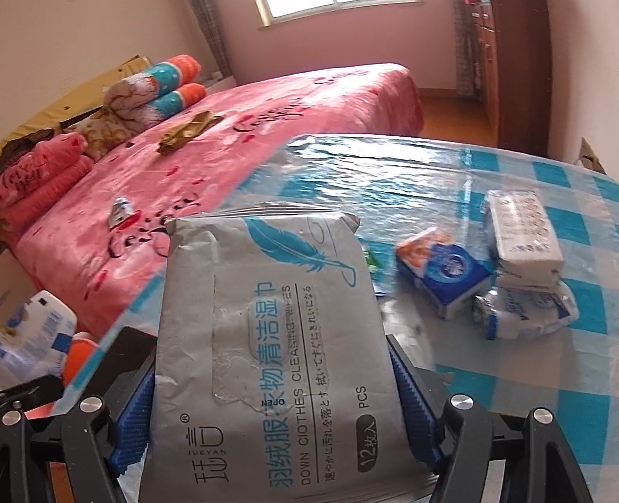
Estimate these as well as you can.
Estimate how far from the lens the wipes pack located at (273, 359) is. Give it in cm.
About 9.2 centimetres.
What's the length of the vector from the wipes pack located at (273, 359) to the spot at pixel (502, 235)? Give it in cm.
roughly 21.2 centimetres
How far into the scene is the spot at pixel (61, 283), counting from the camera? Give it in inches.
26.7 inches or so.
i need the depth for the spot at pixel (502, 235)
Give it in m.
Looks like 0.213 metres.
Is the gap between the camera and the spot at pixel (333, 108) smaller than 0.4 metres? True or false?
False.
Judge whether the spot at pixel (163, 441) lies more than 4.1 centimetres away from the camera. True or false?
True.
